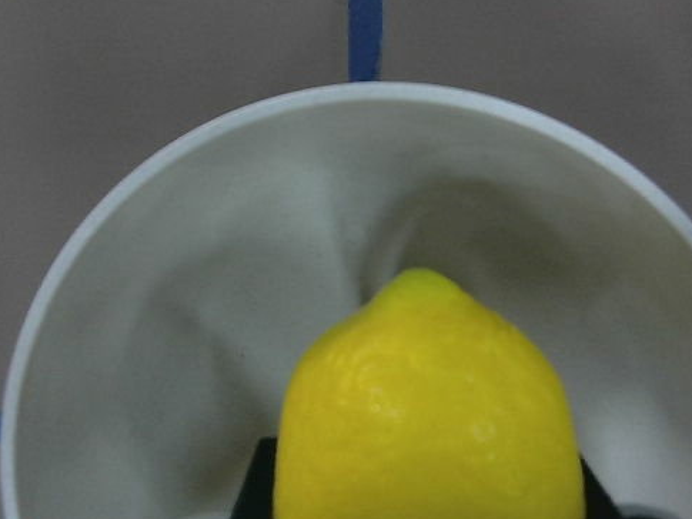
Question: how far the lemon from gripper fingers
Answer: Around 5.1 cm

